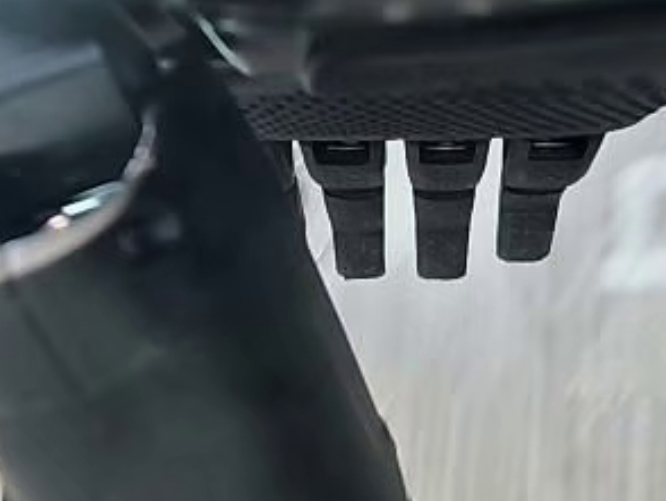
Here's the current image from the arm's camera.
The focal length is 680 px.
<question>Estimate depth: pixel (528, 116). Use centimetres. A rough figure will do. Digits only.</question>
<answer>8</answer>
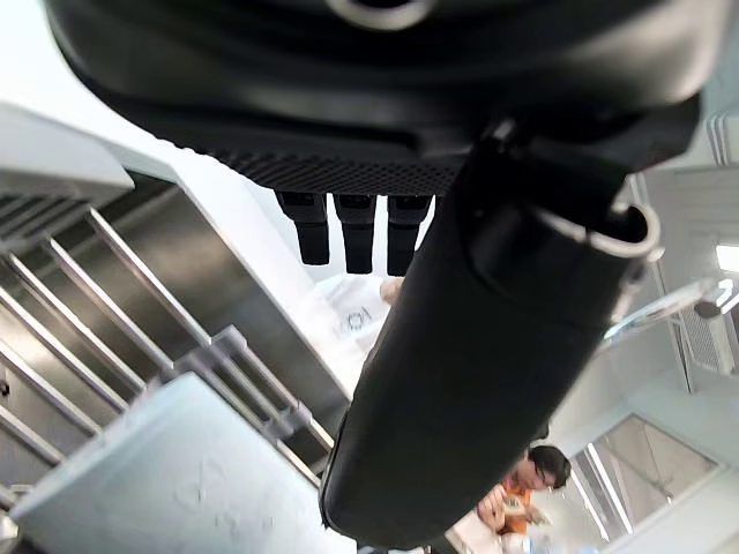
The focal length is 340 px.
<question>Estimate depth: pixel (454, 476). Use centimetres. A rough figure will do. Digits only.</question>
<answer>6</answer>
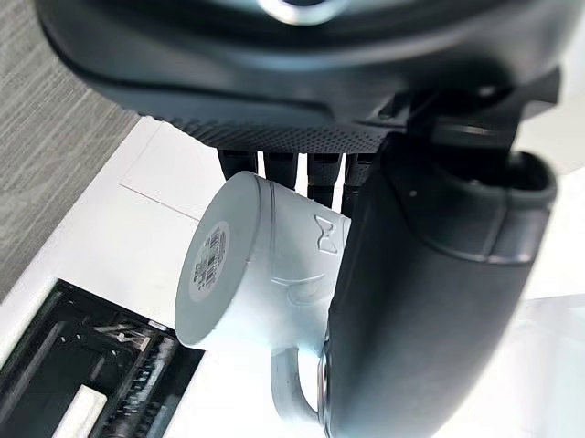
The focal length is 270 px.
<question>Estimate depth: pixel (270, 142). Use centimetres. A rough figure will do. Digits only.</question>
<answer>9</answer>
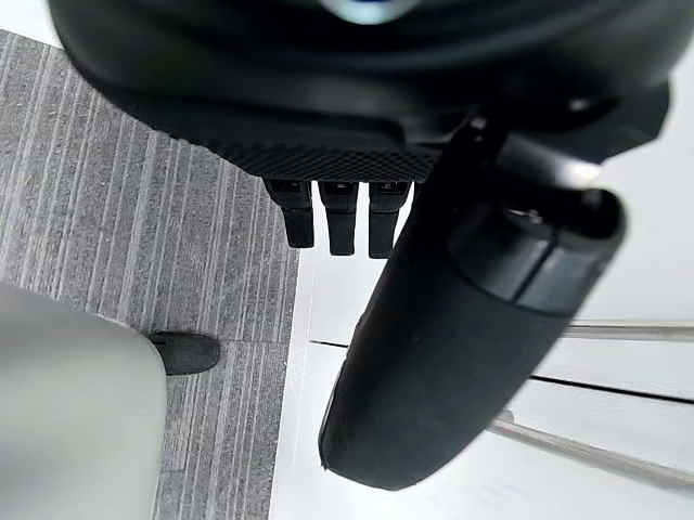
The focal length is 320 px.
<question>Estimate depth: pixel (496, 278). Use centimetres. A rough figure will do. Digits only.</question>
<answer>4</answer>
